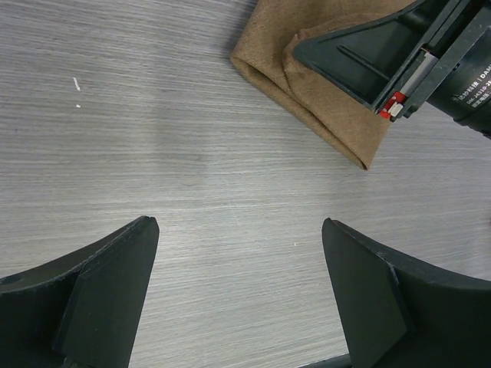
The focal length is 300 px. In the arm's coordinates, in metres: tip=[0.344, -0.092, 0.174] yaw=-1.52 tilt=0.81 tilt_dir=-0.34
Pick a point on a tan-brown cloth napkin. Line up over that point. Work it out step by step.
Tan-brown cloth napkin: at (280, 23)
Where the gripper would land: (179, 182)
Gap right in the picture ≈ 0.093 m
Gap up in the picture ≈ 0.151 m
Picture right, in the arm's axes = (cos(yaw), sin(yaw)) = (cos(-1.52), sin(-1.52)) = (0.051, -0.999)
Picture up, in the arm's axes = (-sin(yaw), cos(yaw)) = (0.999, 0.051)
Move = gap right × picture right + gap up × picture up = 0.093 × (0.051, -0.999) + 0.151 × (0.999, 0.051) = (0.156, -0.085) m
Goal = tip + move = (0.344, -0.092) + (0.156, -0.085) = (0.500, -0.177) m
Length of the move = √(0.156² + (-0.085)²) = 0.178 m
Lined up already (within 0.02 m)? 0.178 ≥ 0.02, so no
